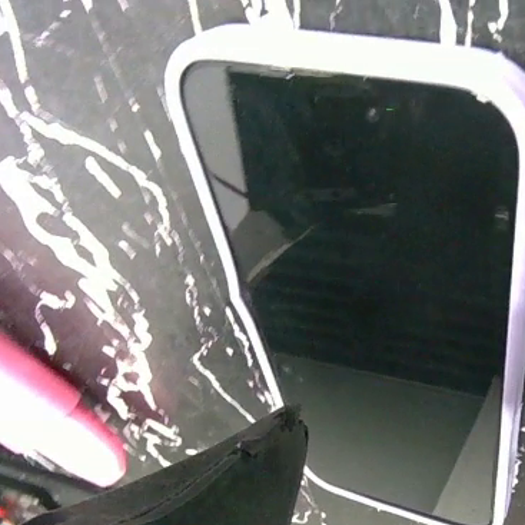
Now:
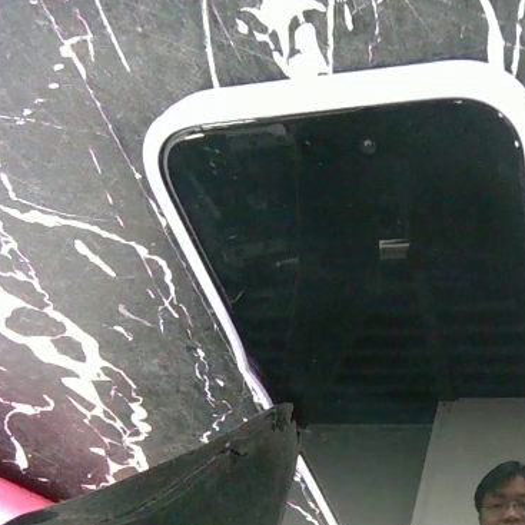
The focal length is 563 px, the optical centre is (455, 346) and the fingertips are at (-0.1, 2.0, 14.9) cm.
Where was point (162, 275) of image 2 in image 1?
[156, 203]
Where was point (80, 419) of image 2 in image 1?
[94, 321]
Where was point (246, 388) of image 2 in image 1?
[228, 320]
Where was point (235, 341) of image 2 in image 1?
[233, 280]
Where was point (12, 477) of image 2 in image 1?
[42, 357]
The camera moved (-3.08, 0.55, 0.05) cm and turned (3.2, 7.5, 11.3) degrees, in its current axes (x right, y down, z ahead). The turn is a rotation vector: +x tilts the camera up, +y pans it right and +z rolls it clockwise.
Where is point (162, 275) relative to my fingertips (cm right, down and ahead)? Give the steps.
In image 1: (156, 203)
Lens distortion: small
Corrected for the turn = (156, 203) rotated by (-3.2, -7.5, -11.3) degrees = (36, 298)
Disparity in x = 36 - 162 = -126 px
Pixels from centre = 36 - 455 = -419 px
Depth = (focal length * move right - pixels from centre * move ahead) / disparity = (563 * (-3.08) - (-419) * 0.05) / (-126) = (-1734.04 - (-20.95)) / (-126) = -1713.09 / (-126) = 13.6 cm
Right of the camera = (x - centre x) * depth / focal length = (162 - 455) * 13.6 / 563 = -7.1 cm
Down from the camera = (y - centre y) * depth / focal length = (275 - 346) * 13.6 / 563 = -1.7 cm
From the fingertips = (right, down, depth) - fingertips = (-7.1, -1.7, 13.6) - (-0.1, 2.0, 14.9) = (-7.0, -3.7, -1.3) cm
Between the fingers? no
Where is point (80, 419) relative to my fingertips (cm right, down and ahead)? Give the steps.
In image 1: (94, 321)
Lens distortion: small
Corrected for the turn = (94, 321) rotated by (-3.2, -7.5, -11.3) degrees = (-15, 438)
Disparity in x = -15 - 80 = -95 px
Pixels from centre = -15 - 455 = -470 px
Depth = (focal length * move right - pixels from centre * move ahead) / disparity = (563 * (-3.08) - (-470) * 0.05) / (-95) = (-1734.04 - (-23.5)) / (-95) = -1710.54 / (-95) = 18.0 cm
Right of the camera: about -12.2 cm
Down from the camera: about 2.4 cm
From the fingertips = (right, down, depth) - fingertips = (-12.2, 2.4, 18.0) - (-0.1, 2.0, 14.9) = (-12.1, 0.4, 3.1) cm
Between the fingers? no
